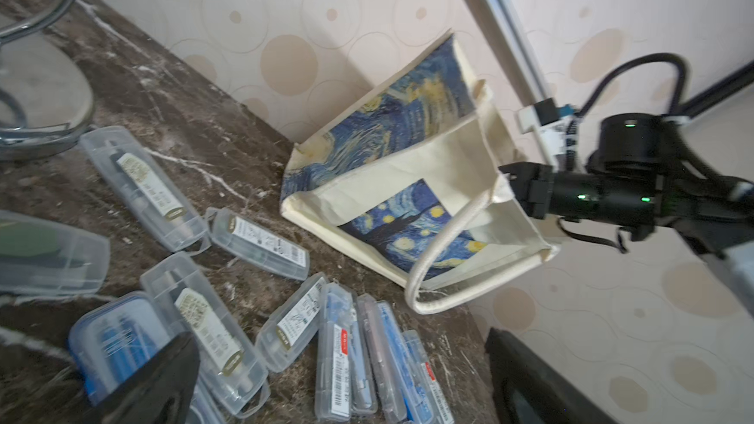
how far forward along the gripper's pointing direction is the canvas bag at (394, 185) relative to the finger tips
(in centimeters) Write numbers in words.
Twenty-five centimetres
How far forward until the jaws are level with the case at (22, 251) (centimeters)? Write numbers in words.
Eight centimetres
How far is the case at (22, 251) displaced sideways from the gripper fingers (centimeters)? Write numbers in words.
Twenty centimetres to the left
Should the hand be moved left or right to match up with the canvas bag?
Right
